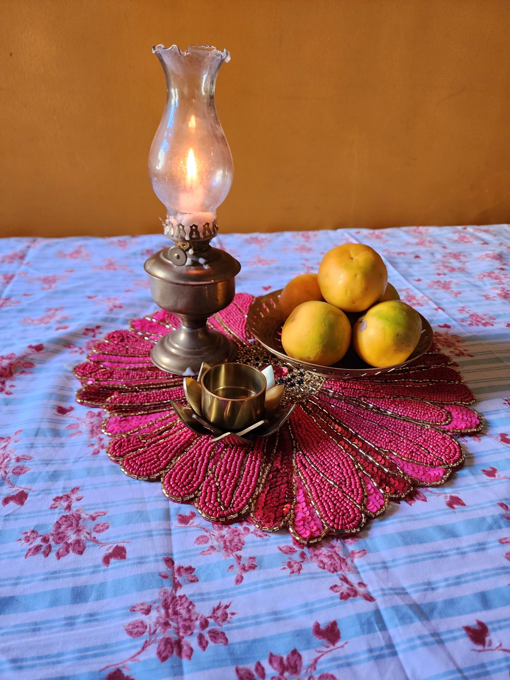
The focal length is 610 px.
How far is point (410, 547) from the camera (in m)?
0.454
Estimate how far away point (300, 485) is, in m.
0.493
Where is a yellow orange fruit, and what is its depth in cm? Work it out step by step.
Pixel: (316, 333)
Endpoints: (281, 330), (350, 336)
Apparent size = sqrt((350 - 281)^2 + (336 - 330)^2) = 69 px
Real size ≈ 6.4 cm
Distance from the camera = focal length * real size / apparent size = 610 * 6.4 / 69 = 56.6 cm
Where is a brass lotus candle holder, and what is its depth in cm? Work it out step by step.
Pixel: (233, 403)
Endpoints: (171, 402), (294, 404)
Apparent size = sqrt((294 - 171)^2 + (404 - 402)^2) = 123 px
Real size ≈ 10.6 cm
Distance from the camera = focal length * real size / apparent size = 610 * 10.6 / 123 = 52.6 cm
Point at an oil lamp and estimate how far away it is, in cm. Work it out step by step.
Pixel: (190, 211)
Endpoints: (190, 45), (193, 374)
Apparent size = sqrt((193 - 190)^2 + (374 - 45)^2) = 329 px
Real size ≈ 31.5 cm
Distance from the camera = focal length * real size / apparent size = 610 * 31.5 / 329 = 58.4 cm
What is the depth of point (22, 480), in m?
0.493
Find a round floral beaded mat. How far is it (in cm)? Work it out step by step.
Pixel: (289, 462)
Endpoints: (77, 399), (461, 453)
Apparent size = sqrt((461 - 77)^2 + (453 - 399)^2) = 388 px
Real size ≈ 33.7 cm
Distance from the camera = focal length * real size / apparent size = 610 * 33.7 / 388 = 53.0 cm
